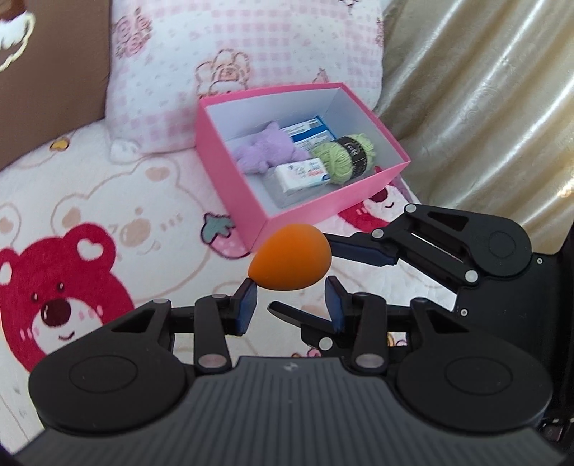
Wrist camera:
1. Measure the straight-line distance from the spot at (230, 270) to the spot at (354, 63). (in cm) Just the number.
50.5
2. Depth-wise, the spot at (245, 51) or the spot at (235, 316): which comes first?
spot at (235, 316)
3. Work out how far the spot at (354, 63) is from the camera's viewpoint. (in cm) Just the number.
51.6
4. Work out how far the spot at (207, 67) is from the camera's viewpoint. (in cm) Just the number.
35.9
